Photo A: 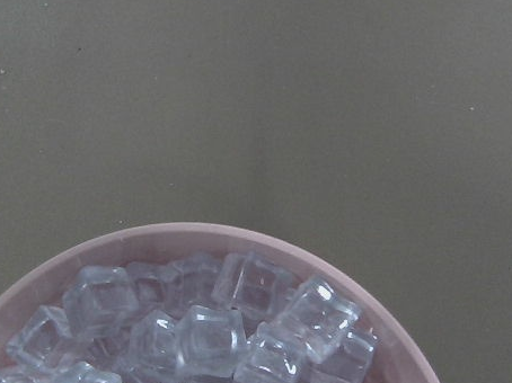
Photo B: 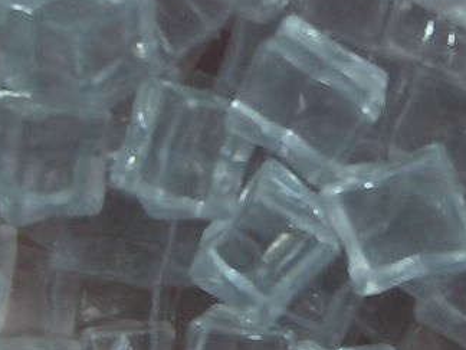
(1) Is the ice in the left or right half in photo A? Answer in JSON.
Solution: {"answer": "left"}
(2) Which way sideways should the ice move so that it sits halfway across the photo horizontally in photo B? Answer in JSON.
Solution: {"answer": "left"}
